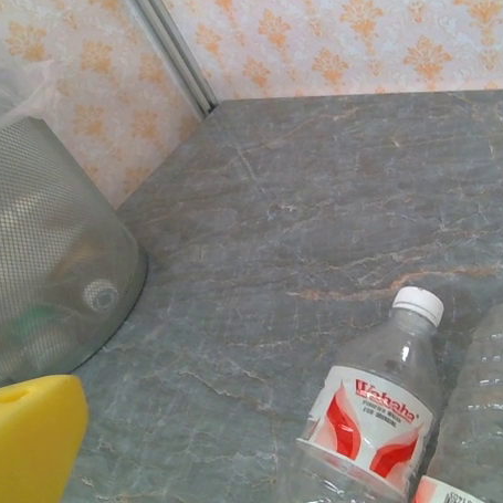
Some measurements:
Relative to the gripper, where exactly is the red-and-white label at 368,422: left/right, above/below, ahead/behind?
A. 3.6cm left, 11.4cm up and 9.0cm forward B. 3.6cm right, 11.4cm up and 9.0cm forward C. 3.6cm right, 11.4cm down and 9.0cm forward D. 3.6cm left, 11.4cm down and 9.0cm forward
C
